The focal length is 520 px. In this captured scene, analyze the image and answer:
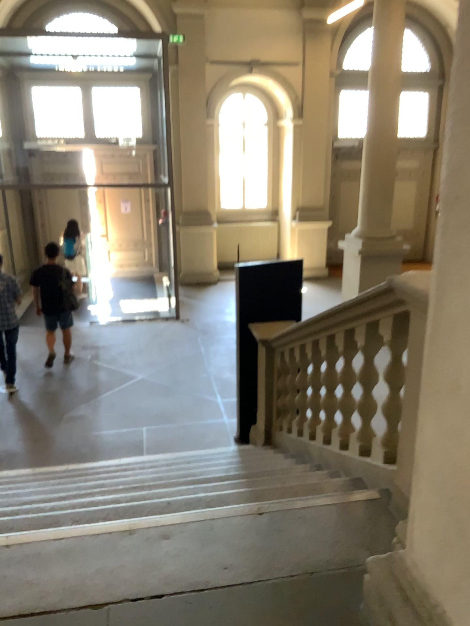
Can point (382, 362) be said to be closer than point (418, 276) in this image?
No

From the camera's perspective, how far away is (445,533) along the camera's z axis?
1.38 metres

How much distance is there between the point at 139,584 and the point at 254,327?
9.59 feet

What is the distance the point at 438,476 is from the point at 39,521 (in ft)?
6.05

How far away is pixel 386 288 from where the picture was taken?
230 cm

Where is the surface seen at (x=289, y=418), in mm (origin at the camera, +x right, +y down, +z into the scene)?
(446, 911, 4246)

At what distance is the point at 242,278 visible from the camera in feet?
16.2

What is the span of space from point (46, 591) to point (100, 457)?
106 inches

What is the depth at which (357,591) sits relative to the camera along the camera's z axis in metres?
1.81

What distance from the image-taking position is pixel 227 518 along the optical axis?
7.26 feet

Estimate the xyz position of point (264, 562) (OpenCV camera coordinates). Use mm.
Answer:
(114, 962, 1961)

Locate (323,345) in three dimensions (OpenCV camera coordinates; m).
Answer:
(0.57, 0.25, 3.34)

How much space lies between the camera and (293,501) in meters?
2.34

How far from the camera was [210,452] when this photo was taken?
3.97 metres

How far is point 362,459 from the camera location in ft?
9.18

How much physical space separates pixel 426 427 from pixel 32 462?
3759 mm

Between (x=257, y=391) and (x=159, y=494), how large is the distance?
2146mm

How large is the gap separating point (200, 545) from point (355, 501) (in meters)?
0.72

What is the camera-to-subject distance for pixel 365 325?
269 centimetres
